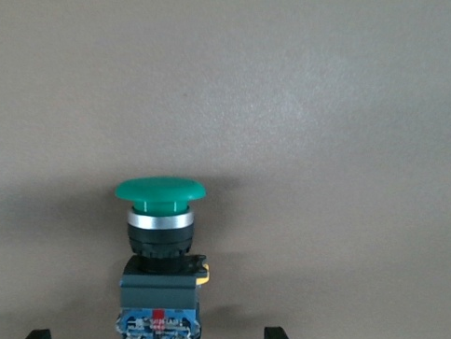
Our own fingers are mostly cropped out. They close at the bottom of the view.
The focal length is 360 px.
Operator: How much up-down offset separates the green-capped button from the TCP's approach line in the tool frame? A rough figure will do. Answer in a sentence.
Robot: In the eye-in-hand camera, the up/down gap between the gripper's aim and the green-capped button is 6 centimeters up.
